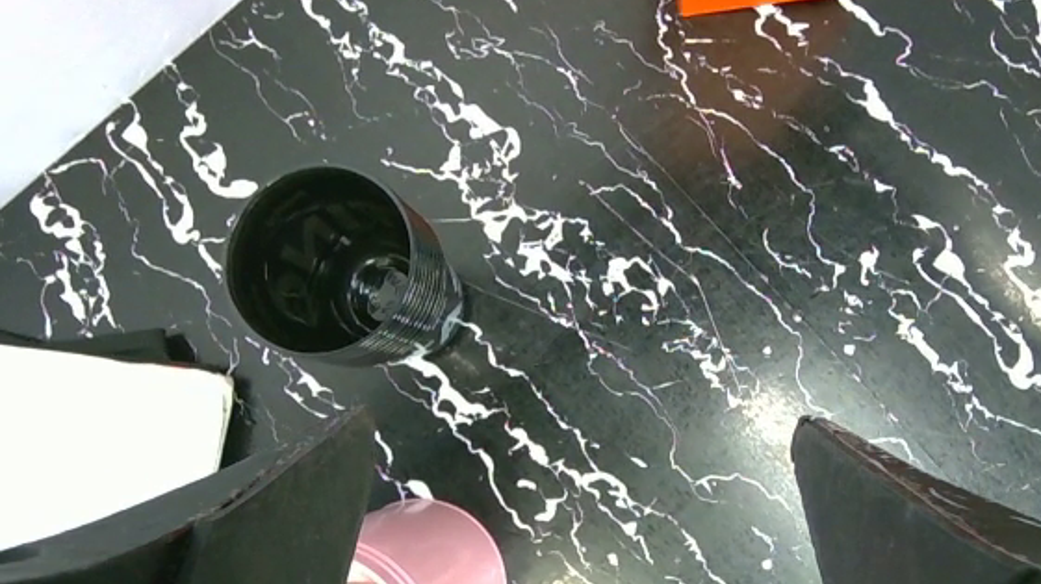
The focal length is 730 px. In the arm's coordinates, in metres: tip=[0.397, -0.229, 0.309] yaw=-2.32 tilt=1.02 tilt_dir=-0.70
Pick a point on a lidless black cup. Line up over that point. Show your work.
Lidless black cup: at (340, 277)
Going straight down, the gripper lands at: (626, 445)
Gap right in the image: about -0.157 m
Gap up in the image: about 0.090 m
Image right, in the arm's axes = (cos(yaw), sin(yaw)) = (cos(-2.32), sin(-2.32)) = (-0.681, -0.732)
Image up, in the arm's axes = (-sin(yaw), cos(yaw)) = (0.732, -0.681)
Move = gap right * image right + gap up * image up = -0.157 * (-0.681, -0.732) + 0.090 * (0.732, -0.681) = (0.173, 0.054) m
New position = tip + move = (0.397, -0.229) + (0.173, 0.054) = (0.570, -0.175) m
Distance to move = sqrt(0.173^2 + 0.054^2) = 0.181 m
Already lined up (within 0.02 m)? 0.181 >= 0.02, so no
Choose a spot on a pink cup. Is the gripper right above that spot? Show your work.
Pink cup: at (422, 549)
Going straight down, the gripper lands at: (626, 445)
Gap right in the image: about -0.094 m
Gap up in the image: about -0.052 m
Image right, in the arm's axes = (cos(yaw), sin(yaw)) = (cos(-2.32), sin(-2.32)) = (-0.681, -0.732)
Image up, in the arm's axes = (-sin(yaw), cos(yaw)) = (0.732, -0.681)
Move = gap right * image right + gap up * image up = -0.094 * (-0.681, -0.732) + (-0.052) * (0.732, -0.681) = (0.026, 0.104) m
New position = tip + move = (0.397, -0.229) + (0.026, 0.104) = (0.423, -0.125) m
Distance to move = sqrt(0.026^2 + 0.104^2) = 0.107 m
Lined up (within 0.02 m)? 0.107 >= 0.02, so no
